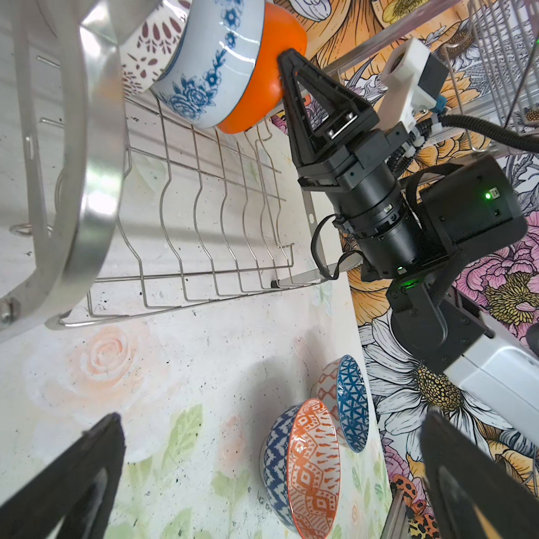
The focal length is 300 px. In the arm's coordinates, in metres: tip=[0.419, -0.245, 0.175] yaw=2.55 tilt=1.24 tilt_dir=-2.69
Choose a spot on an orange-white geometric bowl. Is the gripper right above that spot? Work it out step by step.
Orange-white geometric bowl: at (311, 466)
Going straight down, the gripper lands at: (39, 435)
Gap right in the picture ≈ 0.282 m
Gap up in the picture ≈ -0.034 m
Picture right, in the arm's axes = (cos(yaw), sin(yaw)) = (cos(2.55), sin(2.55)) = (-0.830, 0.558)
Picture up, in the arm's axes = (-sin(yaw), cos(yaw)) = (-0.558, -0.830)
Move = gap right × picture right + gap up × picture up = 0.282 × (-0.830, 0.558) + (-0.034) × (-0.558, -0.830) = (-0.215, 0.186) m
Target = tip + move = (0.419, -0.245) + (-0.215, 0.186) = (0.204, -0.059) m
Distance to move = √((-0.215)² + 0.186²) = 0.284 m
Lined up (within 0.02 m)? 0.284 ≥ 0.02, so no
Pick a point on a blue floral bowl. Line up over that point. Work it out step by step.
Blue floral bowl: at (213, 61)
Going straight down, the gripper lands at: (39, 435)
Gap right in the picture ≈ -0.012 m, after correcting for the viewing angle (in raw pixels, the point is right of the landing spot)
Gap up in the picture ≈ 0.197 m
Picture right, in the arm's axes = (cos(yaw), sin(yaw)) = (cos(2.55), sin(2.55)) = (-0.830, 0.558)
Picture up, in the arm's axes = (-sin(yaw), cos(yaw)) = (-0.558, -0.830)
Move = gap right × picture right + gap up × picture up = -0.012 × (-0.830, 0.558) + 0.197 × (-0.558, -0.830) = (-0.100, -0.170) m
Target = tip + move = (0.419, -0.245) + (-0.100, -0.170) = (0.319, -0.415) m
Distance to move = √((-0.100)² + (-0.170)²) = 0.197 m
Lined up before the move (within 0.02 m)? 0.197 ≥ 0.02, so no
